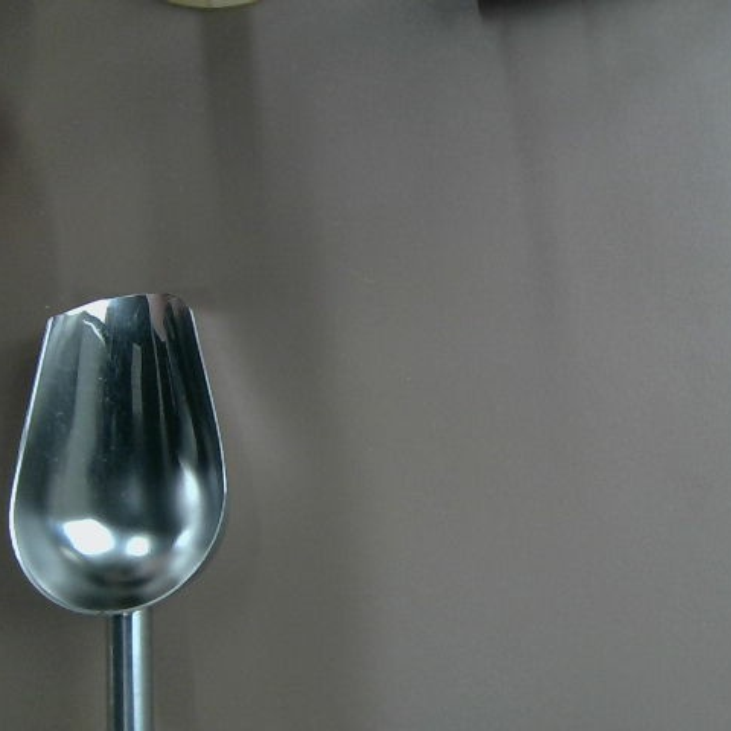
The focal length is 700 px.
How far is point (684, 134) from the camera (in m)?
0.35
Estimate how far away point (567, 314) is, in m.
0.35
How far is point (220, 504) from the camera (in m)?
0.33
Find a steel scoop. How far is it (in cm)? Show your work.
Pixel: (116, 457)
Edges: (9, 512), (224, 512)
Apparent size = 224 - 9 = 215 px
Actual size: about 9.3 cm
Distance = focal length * actual size / apparent size = 700 * 9.3 / 215 = 30.3 cm
